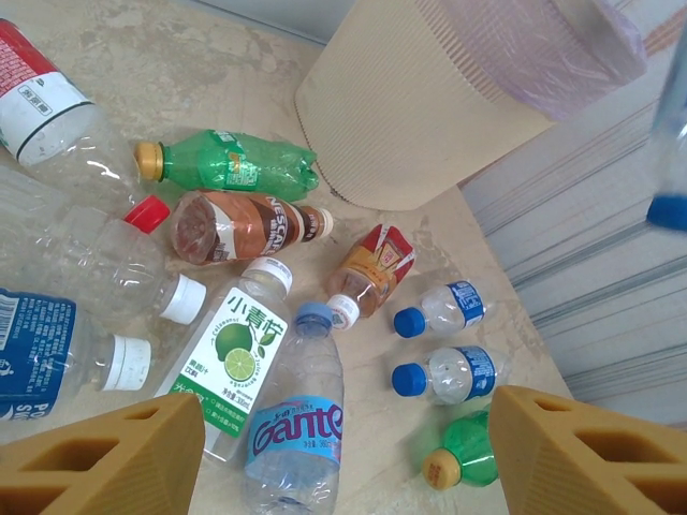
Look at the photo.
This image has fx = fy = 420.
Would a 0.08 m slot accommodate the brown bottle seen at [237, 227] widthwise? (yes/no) Yes.
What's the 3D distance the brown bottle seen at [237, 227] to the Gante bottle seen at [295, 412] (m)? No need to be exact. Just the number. 0.14
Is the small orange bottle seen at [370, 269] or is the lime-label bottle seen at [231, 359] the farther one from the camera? small orange bottle
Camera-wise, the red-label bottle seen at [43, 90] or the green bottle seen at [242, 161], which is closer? red-label bottle
